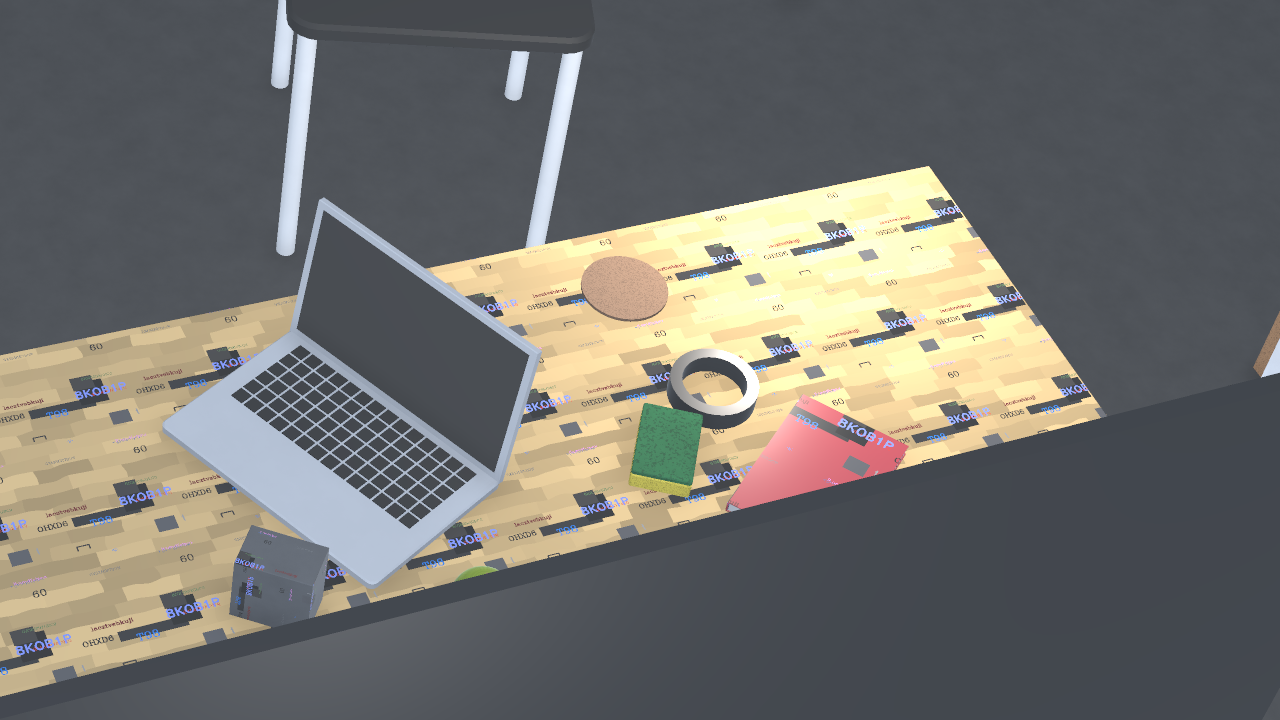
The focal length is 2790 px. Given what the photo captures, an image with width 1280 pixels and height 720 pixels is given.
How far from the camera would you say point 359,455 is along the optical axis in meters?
3.042

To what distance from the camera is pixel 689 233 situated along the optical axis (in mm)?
3389

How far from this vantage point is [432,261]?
14.011 feet

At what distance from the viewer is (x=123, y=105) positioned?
4.394 meters

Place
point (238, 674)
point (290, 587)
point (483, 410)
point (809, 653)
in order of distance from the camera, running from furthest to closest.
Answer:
point (483, 410)
point (290, 587)
point (809, 653)
point (238, 674)

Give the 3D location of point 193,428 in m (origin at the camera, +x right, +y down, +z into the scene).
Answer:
(-0.485, 0.074, 3.029)

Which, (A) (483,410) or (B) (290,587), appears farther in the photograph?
(A) (483,410)

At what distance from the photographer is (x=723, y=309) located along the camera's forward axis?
3308 millimetres

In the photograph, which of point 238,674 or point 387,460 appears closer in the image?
point 238,674

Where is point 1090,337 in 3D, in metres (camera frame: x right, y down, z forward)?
(0.710, -0.035, 4.398)

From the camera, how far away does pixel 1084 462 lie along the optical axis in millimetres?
2556

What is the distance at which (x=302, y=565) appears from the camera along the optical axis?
111.46 inches

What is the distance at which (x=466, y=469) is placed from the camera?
3053 mm

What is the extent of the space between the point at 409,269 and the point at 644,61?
175.0cm

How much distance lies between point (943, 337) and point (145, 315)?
132.7 cm

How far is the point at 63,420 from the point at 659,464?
0.651m

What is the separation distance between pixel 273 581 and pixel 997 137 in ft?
7.190
